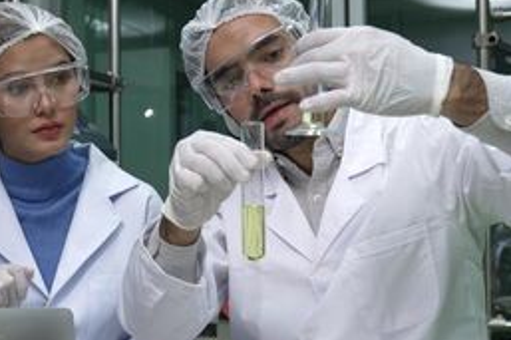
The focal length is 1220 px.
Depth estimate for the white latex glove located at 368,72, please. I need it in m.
It's about 1.50m away.
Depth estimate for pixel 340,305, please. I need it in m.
It's about 1.73m away.
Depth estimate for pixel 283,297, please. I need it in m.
It's about 1.79m away.
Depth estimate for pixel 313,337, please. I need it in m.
It's about 1.73m away.
